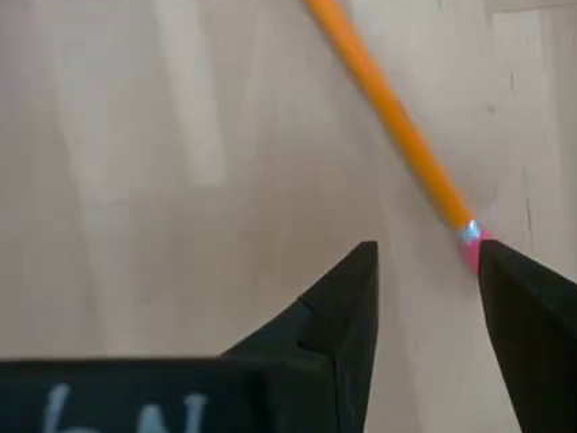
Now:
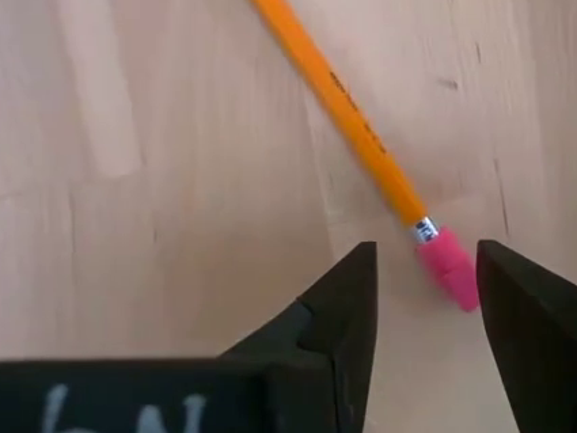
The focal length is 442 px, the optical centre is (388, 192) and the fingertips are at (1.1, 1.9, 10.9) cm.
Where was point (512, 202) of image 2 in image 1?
[535, 208]
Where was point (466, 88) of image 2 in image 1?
[501, 111]
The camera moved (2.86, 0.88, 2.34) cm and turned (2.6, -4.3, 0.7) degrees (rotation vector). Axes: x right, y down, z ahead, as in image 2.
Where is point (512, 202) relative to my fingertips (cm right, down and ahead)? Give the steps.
Same point in image 1: (535, 208)
Lens distortion: small
Without the rotation = (535, 208) rotated by (-2.6, 4.3, -0.7) degrees = (574, 227)
Parallax in x = 574 - 512 = 62 px
Pixels from centre = 574 - 388 = 186 px
Depth = (focal length * move right - pixels from centre * move ahead) / parallax = (442 * 2.86 - 186 * 2.34) / 62 = (1264.12 - 435.24) / 62 = 828.88 / 62 = 13.4 cm
Right of the camera = (x - centre x) * depth / focal length = (512 - 388) * 13.4 / 442 = 3.8 cm
Down from the camera = (y - centre y) * depth / focal length = (202 - 192) * 13.4 / 442 = 0.3 cm
Offset = (right, down, depth) - fingertips = (3.8, 0.3, 13.4) - (1.1, 1.9, 10.9) = (2.7, -1.6, 2.5) cm
Between the fingers? no
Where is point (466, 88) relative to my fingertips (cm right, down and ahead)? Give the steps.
Same point in image 1: (501, 111)
Lens distortion: small
Without the rotation = (501, 111) rotated by (-2.6, 4.3, -0.7) degrees = (535, 128)
Parallax in x = 535 - 466 = 69 px
Pixels from centre = 535 - 388 = 147 px
Depth = (focal length * move right - pixels from centre * move ahead) / parallax = (442 * 2.86 - 147 * 2.34) / 69 = (1264.12 - 343.98) / 69 = 920.14 / 69 = 13.3 cm
Right of the camera = (x - centre x) * depth / focal length = (466 - 388) * 13.3 / 442 = 2.3 cm
Down from the camera = (y - centre y) * depth / focal length = (88 - 192) * 13.3 / 442 = -3.1 cm
Offset = (right, down, depth) - fingertips = (2.3, -3.1, 13.3) - (1.1, 1.9, 10.9) = (1.2, -5.0, 2.4) cm
Between the fingers? no
